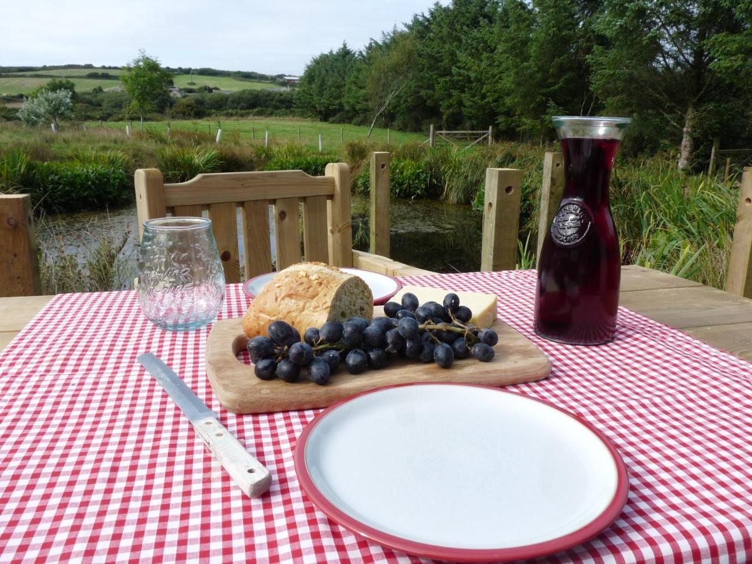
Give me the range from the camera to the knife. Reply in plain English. About 23.9 inches.
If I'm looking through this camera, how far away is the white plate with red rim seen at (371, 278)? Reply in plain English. That's 39.9 inches.
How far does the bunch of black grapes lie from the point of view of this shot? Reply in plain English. Somewhere near 27.9 inches.
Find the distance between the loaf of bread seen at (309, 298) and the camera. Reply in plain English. 30.4 inches from the camera.
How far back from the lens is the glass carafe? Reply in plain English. I'd estimate 30.7 inches.
